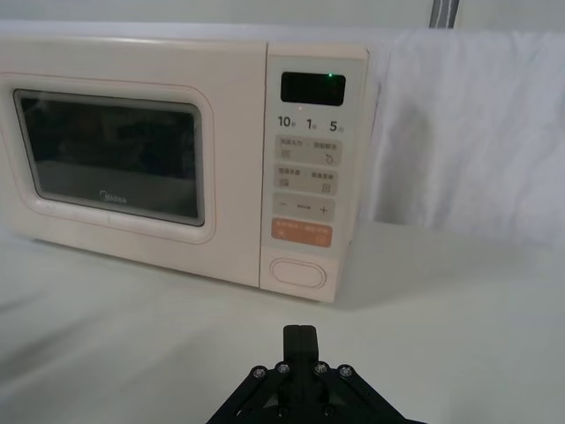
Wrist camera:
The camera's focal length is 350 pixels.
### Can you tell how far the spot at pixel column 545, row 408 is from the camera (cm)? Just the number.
27.5

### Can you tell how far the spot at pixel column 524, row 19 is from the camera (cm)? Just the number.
60.4

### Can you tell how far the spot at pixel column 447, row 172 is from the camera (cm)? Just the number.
60.6

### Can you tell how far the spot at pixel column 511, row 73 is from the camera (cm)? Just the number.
52.7

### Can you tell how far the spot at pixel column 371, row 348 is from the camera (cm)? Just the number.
32.2

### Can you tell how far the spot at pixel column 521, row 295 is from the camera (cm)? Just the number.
41.2

